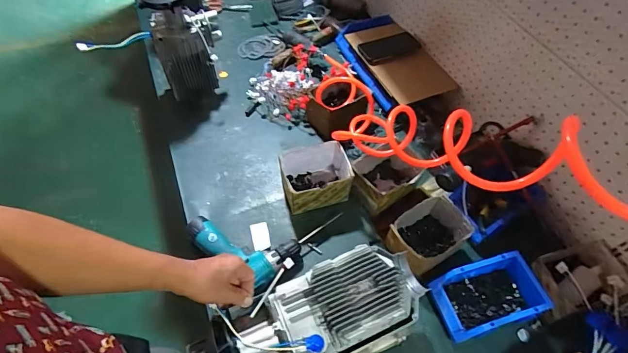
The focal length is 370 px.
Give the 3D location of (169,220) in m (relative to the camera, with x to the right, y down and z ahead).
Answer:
(-0.748, 0.228, 1.927)

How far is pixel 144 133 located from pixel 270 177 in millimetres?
1236

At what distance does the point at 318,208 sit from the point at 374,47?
0.52 metres

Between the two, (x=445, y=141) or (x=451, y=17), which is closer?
(x=445, y=141)

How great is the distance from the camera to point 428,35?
1.07 meters

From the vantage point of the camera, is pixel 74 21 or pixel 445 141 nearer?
pixel 445 141

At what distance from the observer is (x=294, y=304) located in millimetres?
551

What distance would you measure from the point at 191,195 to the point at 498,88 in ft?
2.48

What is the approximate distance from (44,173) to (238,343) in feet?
6.23

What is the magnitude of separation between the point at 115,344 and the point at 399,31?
1.06m

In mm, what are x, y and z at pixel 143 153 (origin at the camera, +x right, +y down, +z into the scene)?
(-859, -116, 1876)

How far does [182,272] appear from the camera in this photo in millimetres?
489

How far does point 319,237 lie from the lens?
815 millimetres

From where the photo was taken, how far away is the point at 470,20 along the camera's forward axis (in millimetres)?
899

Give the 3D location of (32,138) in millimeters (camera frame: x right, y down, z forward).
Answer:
(-1484, -198, 1958)

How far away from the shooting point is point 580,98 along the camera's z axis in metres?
0.69

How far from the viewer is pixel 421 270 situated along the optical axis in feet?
2.38

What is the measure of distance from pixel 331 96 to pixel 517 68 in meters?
0.45

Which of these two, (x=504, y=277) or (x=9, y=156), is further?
(x=9, y=156)

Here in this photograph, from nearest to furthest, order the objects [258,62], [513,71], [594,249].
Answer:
[594,249], [513,71], [258,62]

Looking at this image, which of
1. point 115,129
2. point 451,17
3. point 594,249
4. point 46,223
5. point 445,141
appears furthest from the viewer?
point 115,129

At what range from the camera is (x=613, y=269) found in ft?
2.29

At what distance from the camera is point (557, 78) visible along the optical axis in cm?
72.5
